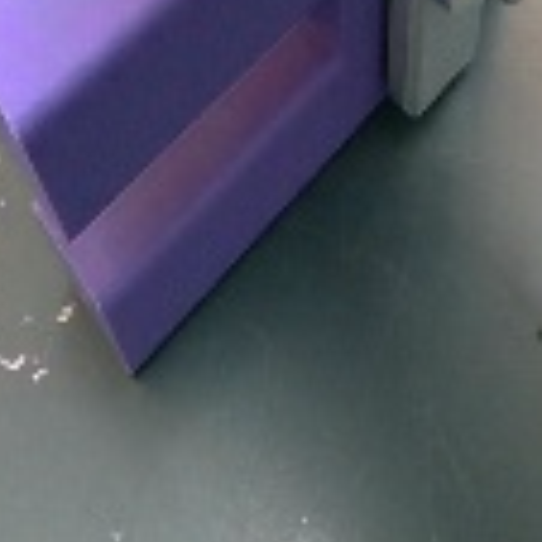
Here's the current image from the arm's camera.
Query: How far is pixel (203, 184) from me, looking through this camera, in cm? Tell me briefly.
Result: Approximately 12.9 centimeters.
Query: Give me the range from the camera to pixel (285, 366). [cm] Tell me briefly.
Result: 12.6 centimeters from the camera.
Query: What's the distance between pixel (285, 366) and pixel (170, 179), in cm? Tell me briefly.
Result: 3.0 centimeters
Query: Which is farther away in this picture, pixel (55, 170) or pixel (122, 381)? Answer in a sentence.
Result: It's pixel (122, 381).
